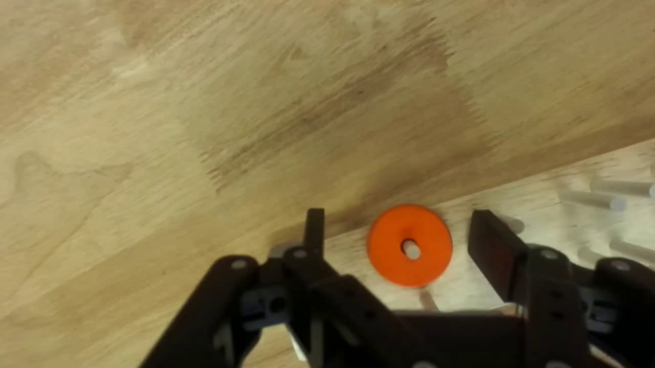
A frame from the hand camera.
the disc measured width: 40 mm
